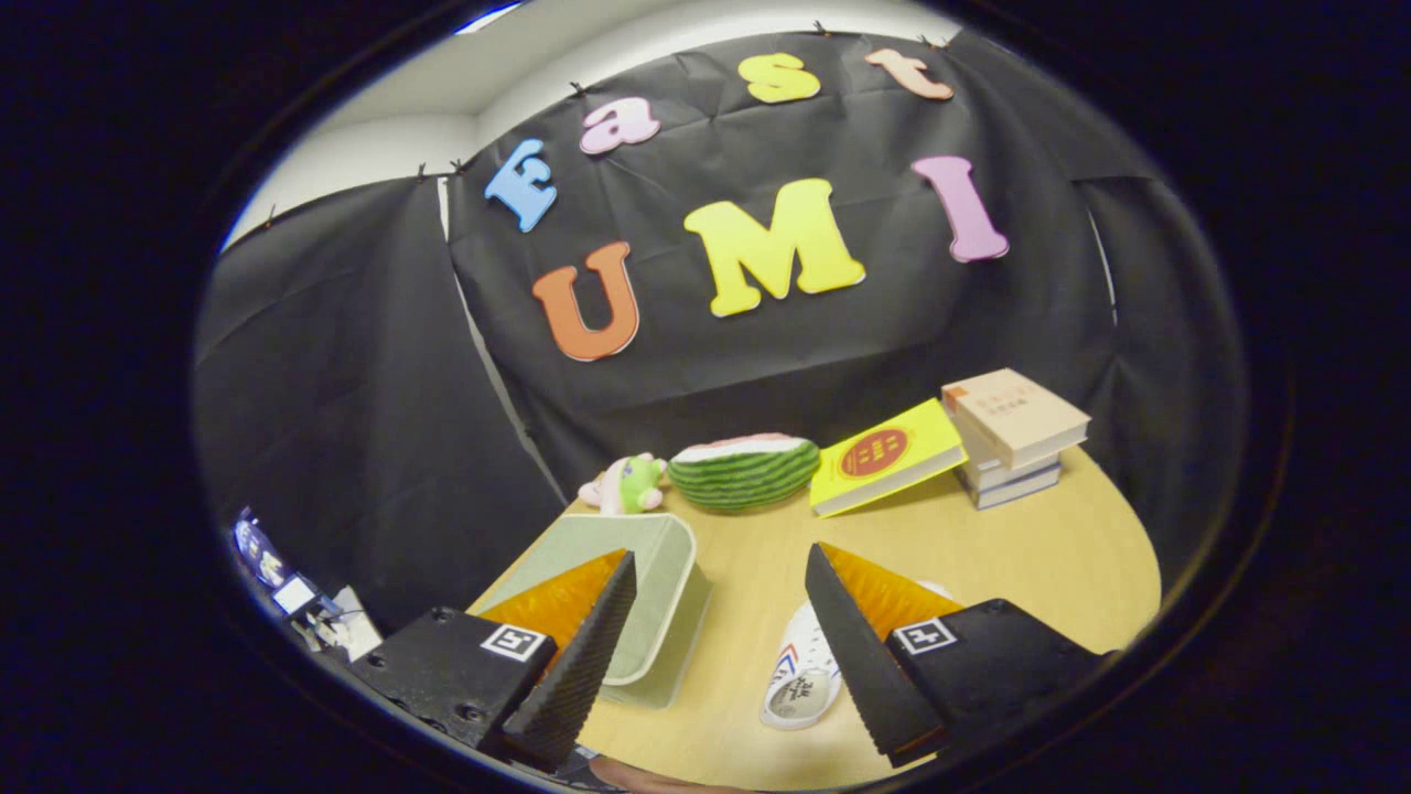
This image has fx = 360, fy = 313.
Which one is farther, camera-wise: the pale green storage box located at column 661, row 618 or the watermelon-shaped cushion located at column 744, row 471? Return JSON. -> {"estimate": "watermelon-shaped cushion"}
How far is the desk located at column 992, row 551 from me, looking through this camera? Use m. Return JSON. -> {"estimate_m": 0.339}
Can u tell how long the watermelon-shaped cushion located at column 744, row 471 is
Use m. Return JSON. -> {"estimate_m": 0.275}
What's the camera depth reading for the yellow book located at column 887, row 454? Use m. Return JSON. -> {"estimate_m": 0.546}
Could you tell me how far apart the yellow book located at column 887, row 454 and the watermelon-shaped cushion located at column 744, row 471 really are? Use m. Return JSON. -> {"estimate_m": 0.251}
